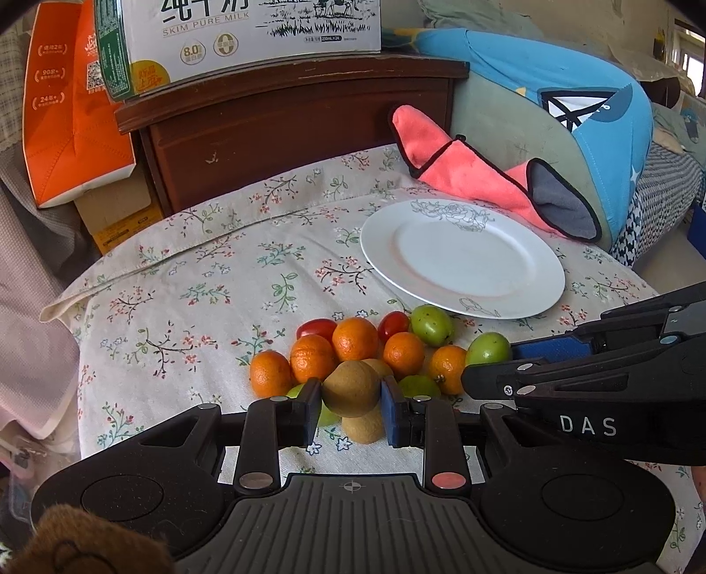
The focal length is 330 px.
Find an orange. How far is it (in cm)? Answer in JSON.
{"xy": [354, 339], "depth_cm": 21.1}
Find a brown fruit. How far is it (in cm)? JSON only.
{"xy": [351, 389], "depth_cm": 14.2}
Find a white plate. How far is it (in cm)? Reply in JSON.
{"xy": [462, 258], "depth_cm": 30.5}
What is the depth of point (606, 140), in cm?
27.1
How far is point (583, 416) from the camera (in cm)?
7.3
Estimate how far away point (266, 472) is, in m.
0.063
